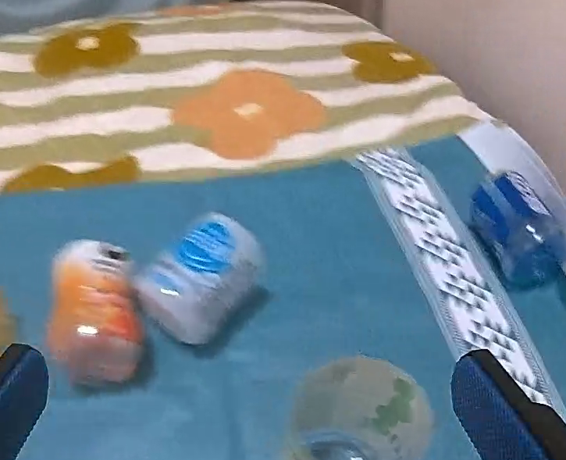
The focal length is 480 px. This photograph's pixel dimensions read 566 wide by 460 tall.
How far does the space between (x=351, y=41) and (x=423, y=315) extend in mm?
956

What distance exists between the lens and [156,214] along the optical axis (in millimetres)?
419

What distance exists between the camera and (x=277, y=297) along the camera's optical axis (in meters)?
0.360

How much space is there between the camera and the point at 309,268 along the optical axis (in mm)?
385

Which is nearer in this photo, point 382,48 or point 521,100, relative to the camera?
point 521,100

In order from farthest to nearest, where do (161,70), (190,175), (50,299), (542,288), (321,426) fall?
(161,70)
(190,175)
(542,288)
(50,299)
(321,426)

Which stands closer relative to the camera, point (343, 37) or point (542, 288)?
point (542, 288)

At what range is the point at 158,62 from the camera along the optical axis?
974 mm

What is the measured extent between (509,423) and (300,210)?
0.354m

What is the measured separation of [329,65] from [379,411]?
0.911m

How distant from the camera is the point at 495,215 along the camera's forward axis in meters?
0.376

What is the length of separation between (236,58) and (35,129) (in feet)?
1.494

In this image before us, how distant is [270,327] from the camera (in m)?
0.341

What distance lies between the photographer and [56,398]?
28.5 cm

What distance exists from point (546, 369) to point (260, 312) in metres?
0.228

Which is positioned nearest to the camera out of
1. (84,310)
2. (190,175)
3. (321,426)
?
(321,426)

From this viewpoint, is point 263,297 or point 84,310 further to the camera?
point 263,297

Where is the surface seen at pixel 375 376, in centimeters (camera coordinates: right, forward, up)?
(4.3, 21.1, -6.7)

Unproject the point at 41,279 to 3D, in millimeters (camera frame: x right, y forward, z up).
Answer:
(-195, 355, -41)

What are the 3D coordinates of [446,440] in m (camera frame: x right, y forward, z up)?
(0.110, 0.284, -0.139)

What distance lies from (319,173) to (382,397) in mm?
291

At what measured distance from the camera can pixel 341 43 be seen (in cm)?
112.1

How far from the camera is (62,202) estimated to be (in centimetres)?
42.2
